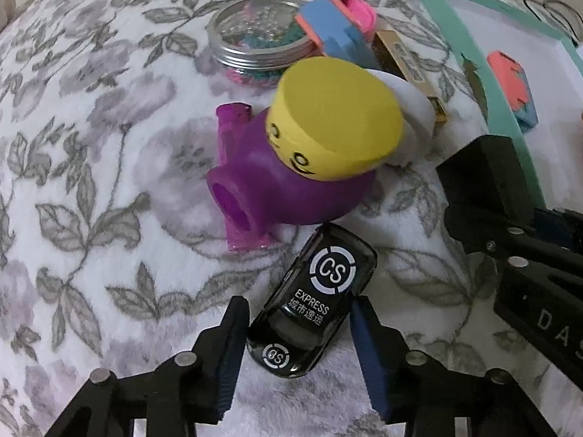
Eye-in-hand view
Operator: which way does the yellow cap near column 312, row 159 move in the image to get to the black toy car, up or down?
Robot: Down.
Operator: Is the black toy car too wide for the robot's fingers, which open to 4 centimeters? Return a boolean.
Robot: False
